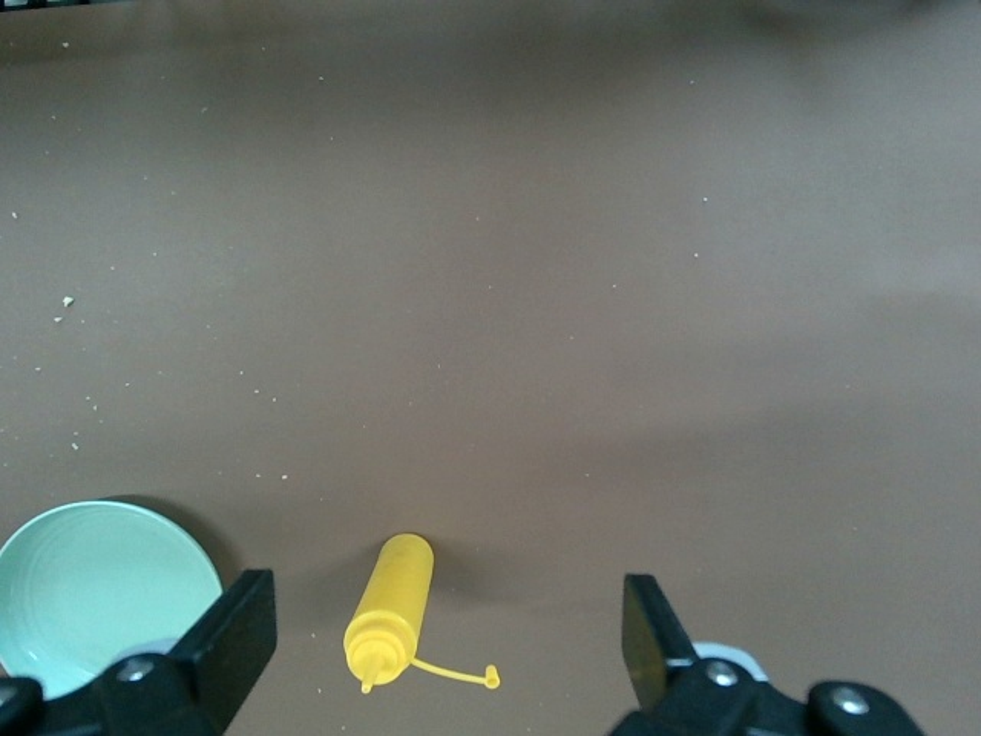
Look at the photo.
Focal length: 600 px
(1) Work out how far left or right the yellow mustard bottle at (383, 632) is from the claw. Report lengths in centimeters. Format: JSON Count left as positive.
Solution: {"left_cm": 5.8}
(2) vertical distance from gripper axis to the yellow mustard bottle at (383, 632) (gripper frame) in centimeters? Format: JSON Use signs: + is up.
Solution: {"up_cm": -13.1}
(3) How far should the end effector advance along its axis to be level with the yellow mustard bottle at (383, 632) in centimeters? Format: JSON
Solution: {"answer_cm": 19.9}
